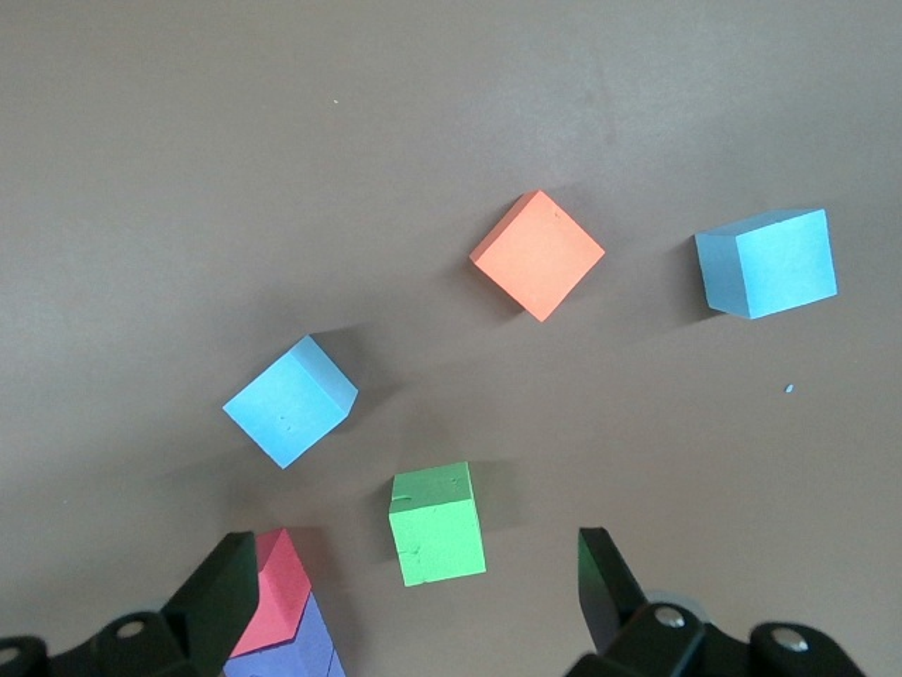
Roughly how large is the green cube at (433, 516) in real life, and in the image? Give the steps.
Actual size ≈ 8.0 cm
Edges: (424, 470), (445, 578)
Apparent size = √((445 - 424)² + (578 - 470)²) = 110 px
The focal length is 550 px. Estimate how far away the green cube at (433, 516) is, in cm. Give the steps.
Distance from the camera = focal length × actual size / apparent size = 550 × 8.0 / 110 = 40.0 cm
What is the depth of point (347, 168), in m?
0.39
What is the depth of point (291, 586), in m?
0.42
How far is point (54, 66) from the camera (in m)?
0.37
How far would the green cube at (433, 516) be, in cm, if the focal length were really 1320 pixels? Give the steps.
Distance from the camera = focal length × actual size / apparent size = 1320 × 8.0 / 110 = 96.0 cm
